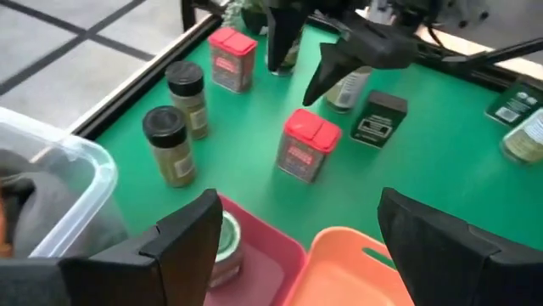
gripper opening for the red-lidded paprika tin at [232, 46]: 0.068 meters.
depth reading for the pink tray: 0.315 meters.
the green-lidded jar at [229, 259] compared to the red-lidded paprika tin at [232, 46], nearer: The green-lidded jar.
